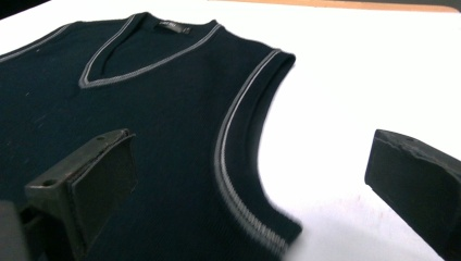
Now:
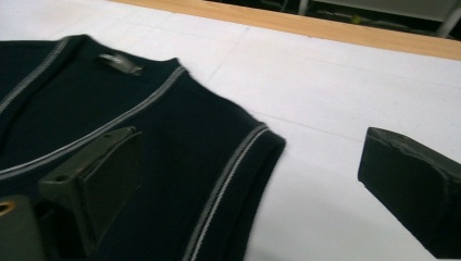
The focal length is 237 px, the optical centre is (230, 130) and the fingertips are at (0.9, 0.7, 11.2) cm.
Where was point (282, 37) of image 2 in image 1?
[293, 6]
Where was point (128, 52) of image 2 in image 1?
[179, 21]
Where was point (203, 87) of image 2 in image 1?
[235, 34]
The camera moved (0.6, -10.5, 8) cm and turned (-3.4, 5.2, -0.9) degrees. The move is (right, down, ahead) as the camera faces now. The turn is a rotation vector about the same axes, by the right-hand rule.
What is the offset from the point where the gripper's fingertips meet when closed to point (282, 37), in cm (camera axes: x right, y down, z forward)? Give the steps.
Same point in image 1: (293, 6)
Lens distortion: small
With the camera's turn undone = (293, 6) rotated by (3.4, -5.2, 0.9) degrees = (274, -9)
Parallax in y = -9 - 37 = -46 px
Pixels from centre = -9 - 130 = -139 px
Depth = (focal length · move down - pixels from centre · move ahead) / parallax = (237 · (-10.5) - (-139) · 8) / (-46) = (-2488.5 - (-1112)) / (-46) = -1376.5 / (-46) = 29.9 cm
Right of the camera = (x - centre x) · depth / focal length = (282 - 230) · 29.9 / 237 = 6.6 cm
Down from the camera = (y - centre y) · depth / focal length = (37 - 130) · 29.9 / 237 = -11.7 cm
From the fingertips = (right, down, depth) - fingertips = (6.6, -11.7, 29.9) - (0.9, 0.7, 11.2) = (5.7, -12.4, 18.7) cm
Is that point where the fingertips would close? no
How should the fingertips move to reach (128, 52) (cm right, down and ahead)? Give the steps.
Same point in image 1: (179, 21)
Lens distortion: small
With the camera's turn undone = (179, 21) rotated by (3.4, -5.2, 0.9) degrees = (156, 0)
Parallax in y = 0 - 52 = -52 px
Pixels from centre = 0 - 130 = -130 px
Depth = (focal length · move down - pixels from centre · move ahead) / parallax = (237 · (-10.5) - (-130) · 8) / (-52) = (-2488.5 - (-1040)) / (-52) = -1448.5 / (-52) = 27.9 cm
Right of the camera = (x - centre x) · depth / focal length = (128 - 230) · 27.9 / 237 = -12.0 cm
Down from the camera = (y - centre y) · depth / focal length = (52 - 130) · 27.9 / 237 = -9.2 cm
From the fingertips = (right, down, depth) - fingertips = (-12.0, -9.2, 27.9) - (0.9, 0.7, 11.2) = (-12.9, -9.9, 16.7) cm
Is that point where the fingertips would close? no
